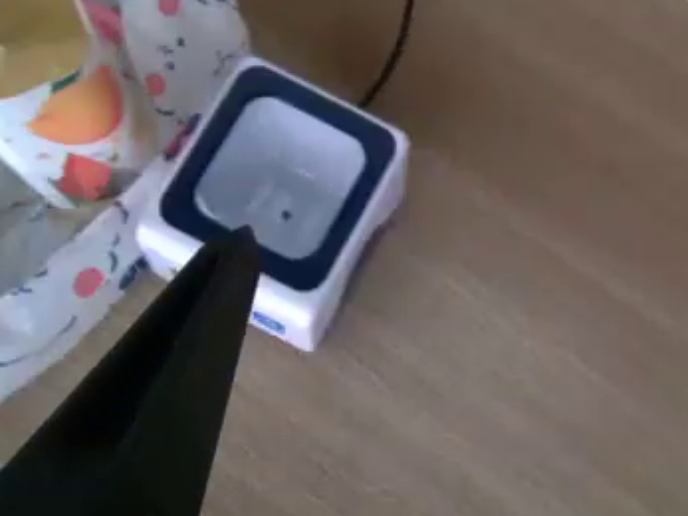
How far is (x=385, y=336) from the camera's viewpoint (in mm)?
379

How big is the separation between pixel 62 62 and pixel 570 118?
307 millimetres

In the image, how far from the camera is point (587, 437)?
36.2cm

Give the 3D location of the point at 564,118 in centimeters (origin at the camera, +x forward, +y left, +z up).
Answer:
(43.1, -15.3, 9.7)

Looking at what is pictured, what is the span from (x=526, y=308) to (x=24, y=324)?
0.26m

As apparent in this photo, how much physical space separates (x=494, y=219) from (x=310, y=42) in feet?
0.55

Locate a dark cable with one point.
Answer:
(403, 34)

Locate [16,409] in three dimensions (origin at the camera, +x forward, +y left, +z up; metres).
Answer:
(0.361, 0.165, -0.078)

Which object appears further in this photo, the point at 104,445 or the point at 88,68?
the point at 88,68

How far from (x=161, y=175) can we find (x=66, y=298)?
0.07 meters

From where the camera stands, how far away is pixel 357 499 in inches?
13.78

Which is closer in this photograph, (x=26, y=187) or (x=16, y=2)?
(x=16, y=2)

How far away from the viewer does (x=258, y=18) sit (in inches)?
17.25

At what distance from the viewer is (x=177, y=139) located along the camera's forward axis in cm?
35.2

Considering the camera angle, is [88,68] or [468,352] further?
[468,352]

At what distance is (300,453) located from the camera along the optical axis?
1.171 feet

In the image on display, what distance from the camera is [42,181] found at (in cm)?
34.9

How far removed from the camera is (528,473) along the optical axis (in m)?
0.35
